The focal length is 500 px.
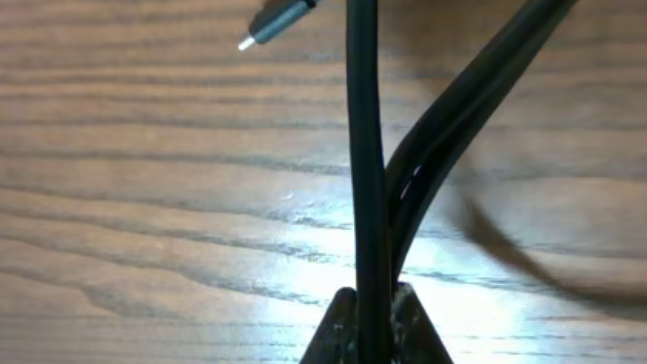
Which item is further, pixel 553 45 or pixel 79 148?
pixel 79 148

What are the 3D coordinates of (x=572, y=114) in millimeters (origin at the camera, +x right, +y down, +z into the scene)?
(72, -19, 138)

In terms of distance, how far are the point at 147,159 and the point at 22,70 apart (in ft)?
0.17

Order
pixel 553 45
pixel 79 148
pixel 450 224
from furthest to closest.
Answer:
1. pixel 79 148
2. pixel 450 224
3. pixel 553 45

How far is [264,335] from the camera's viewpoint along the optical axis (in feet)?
0.62

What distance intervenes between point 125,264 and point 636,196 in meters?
0.18

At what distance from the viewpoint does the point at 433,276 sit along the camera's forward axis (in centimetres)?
16.5

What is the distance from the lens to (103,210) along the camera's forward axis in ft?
0.62

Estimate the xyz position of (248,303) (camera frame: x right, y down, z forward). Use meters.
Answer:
(-0.026, 0.044, 0.186)

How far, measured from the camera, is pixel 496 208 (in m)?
0.15

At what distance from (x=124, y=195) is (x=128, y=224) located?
11 millimetres

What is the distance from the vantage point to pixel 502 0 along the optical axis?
13.4 cm

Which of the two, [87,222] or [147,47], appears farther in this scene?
[87,222]

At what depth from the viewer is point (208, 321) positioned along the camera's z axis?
19.3 cm

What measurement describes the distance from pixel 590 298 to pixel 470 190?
0.05 metres

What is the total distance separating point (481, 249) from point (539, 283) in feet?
0.07

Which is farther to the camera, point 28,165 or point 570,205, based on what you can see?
point 28,165

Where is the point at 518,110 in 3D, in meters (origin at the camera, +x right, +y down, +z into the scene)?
(0.057, -0.021, 0.142)

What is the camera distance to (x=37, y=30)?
173mm

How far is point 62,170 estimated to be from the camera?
0.617 feet

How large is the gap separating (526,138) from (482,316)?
0.06m

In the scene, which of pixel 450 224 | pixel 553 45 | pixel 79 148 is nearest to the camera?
pixel 553 45

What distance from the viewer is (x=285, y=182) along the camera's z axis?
0.550 feet
